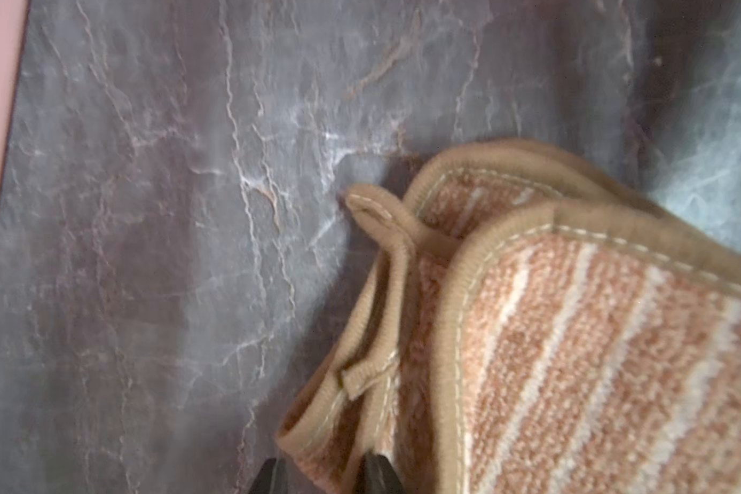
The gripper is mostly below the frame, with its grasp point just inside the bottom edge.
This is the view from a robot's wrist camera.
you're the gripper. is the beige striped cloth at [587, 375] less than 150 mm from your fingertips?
yep
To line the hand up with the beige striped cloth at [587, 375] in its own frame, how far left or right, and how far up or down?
65 mm to the right, 26 mm up
